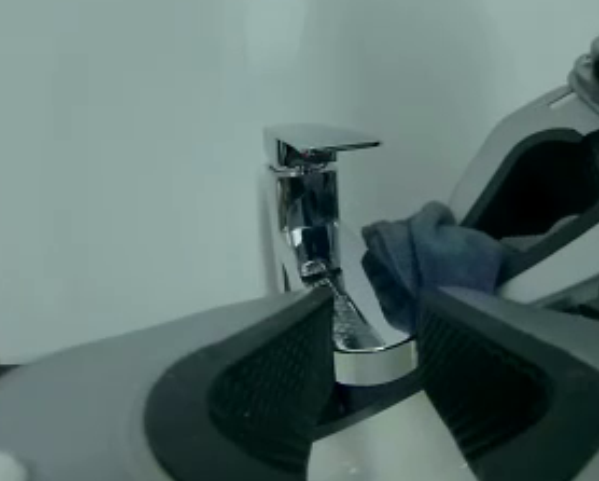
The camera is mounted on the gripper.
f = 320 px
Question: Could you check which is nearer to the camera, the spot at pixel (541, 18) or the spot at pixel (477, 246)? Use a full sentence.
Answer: Between the spot at pixel (477, 246) and the spot at pixel (541, 18), the nearer to the camera turns out to be the spot at pixel (477, 246).

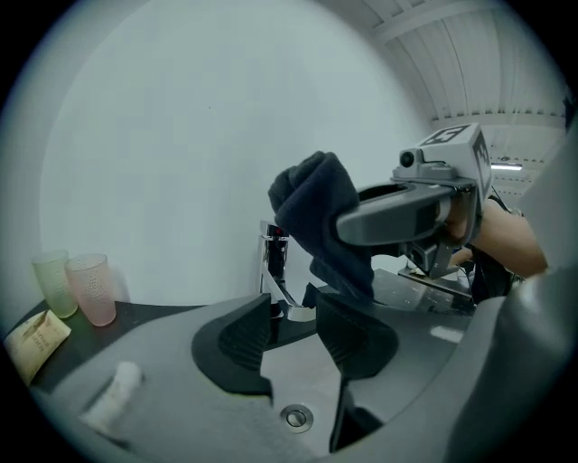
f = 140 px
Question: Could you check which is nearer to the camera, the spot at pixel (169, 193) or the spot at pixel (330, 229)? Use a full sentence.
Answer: Between the spot at pixel (330, 229) and the spot at pixel (169, 193), the nearer to the camera turns out to be the spot at pixel (330, 229).

